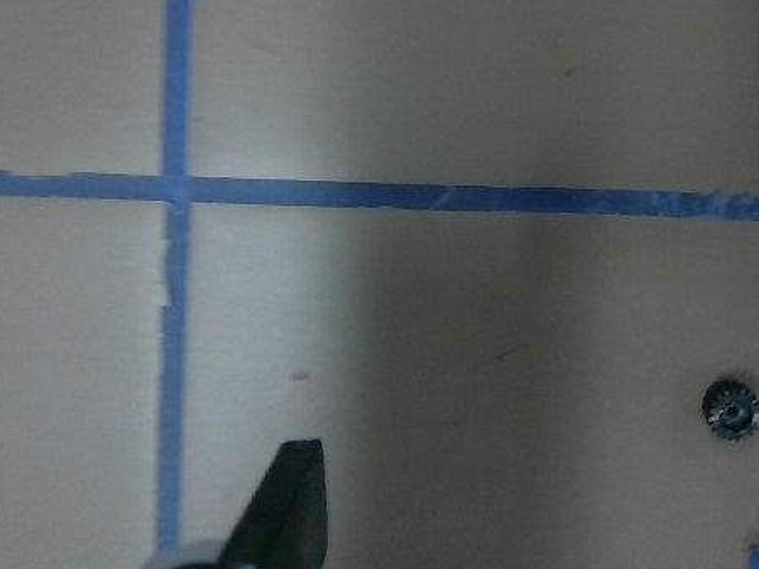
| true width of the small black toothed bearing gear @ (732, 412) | 1 inch. |
